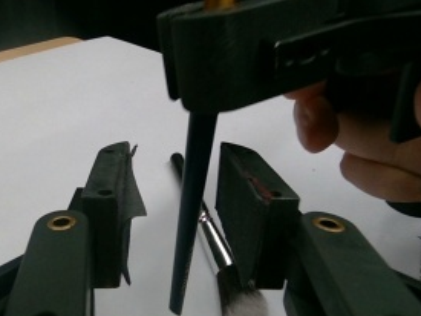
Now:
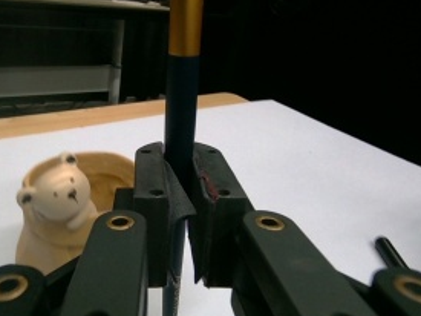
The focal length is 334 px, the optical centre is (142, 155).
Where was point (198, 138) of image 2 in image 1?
[4, 90]
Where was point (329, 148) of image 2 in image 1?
[155, 74]
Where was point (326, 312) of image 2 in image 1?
on the gripper
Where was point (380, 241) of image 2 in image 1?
[174, 158]
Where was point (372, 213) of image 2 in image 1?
[180, 131]
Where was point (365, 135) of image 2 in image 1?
hidden
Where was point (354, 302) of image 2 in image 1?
on the gripper
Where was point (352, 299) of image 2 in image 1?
on the gripper
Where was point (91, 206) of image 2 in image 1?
out of view
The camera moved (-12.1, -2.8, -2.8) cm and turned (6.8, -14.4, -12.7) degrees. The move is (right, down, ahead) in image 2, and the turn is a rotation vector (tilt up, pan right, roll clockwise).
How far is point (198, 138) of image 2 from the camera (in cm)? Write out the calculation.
In image 1: (4, 90)
Lens distortion: small
Corrected for the turn = (4, 90) rotated by (-6.8, 14.4, 12.7) degrees = (108, 116)
Shift in x = 108 - 198 = -90 px
Pixels from centre = 108 - 142 = -34 px
Depth = (focal length · move right - pixels from centre · move ahead) / shift = (334 · (-12.1) - (-34) · (-2.8)) / (-90) = (-4041.4 - 95.2) / (-90) = -4136.6 / (-90) = 46.0 cm
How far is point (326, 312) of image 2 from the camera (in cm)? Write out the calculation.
In image 1: it moves with the camera, so can't triangulate
Estimated depth ≈ 4.8 cm
